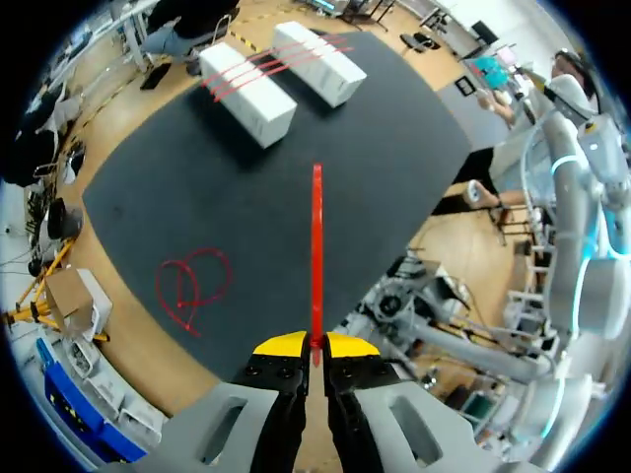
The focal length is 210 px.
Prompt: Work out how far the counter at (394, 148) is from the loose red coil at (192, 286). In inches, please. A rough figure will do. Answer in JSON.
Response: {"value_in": 23}

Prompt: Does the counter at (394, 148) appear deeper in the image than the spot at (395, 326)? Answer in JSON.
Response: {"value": false}

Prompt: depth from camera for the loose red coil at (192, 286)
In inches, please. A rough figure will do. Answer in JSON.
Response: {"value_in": 14}

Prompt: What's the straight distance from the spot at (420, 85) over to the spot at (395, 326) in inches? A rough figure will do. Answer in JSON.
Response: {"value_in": 50}

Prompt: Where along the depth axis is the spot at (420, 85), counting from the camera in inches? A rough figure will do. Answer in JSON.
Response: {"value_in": 23}

